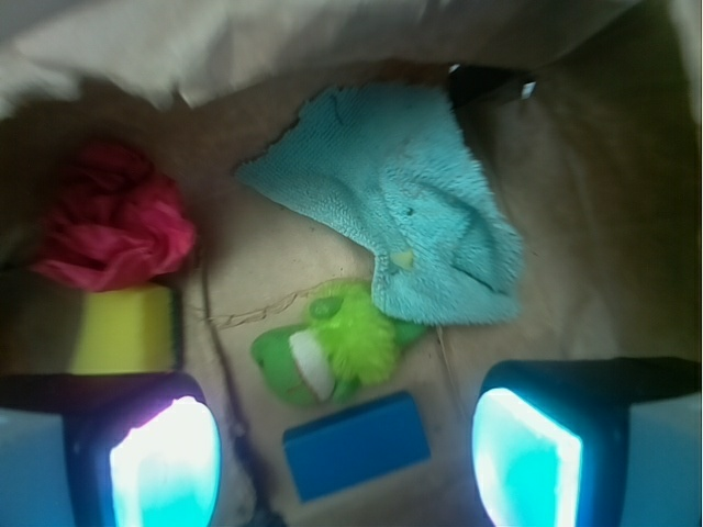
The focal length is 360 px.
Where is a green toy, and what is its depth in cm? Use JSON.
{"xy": [347, 346], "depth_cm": 14.4}
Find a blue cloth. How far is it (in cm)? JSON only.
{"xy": [441, 230], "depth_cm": 13.3}
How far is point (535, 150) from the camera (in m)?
0.16
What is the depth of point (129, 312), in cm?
14.3
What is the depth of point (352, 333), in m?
0.14
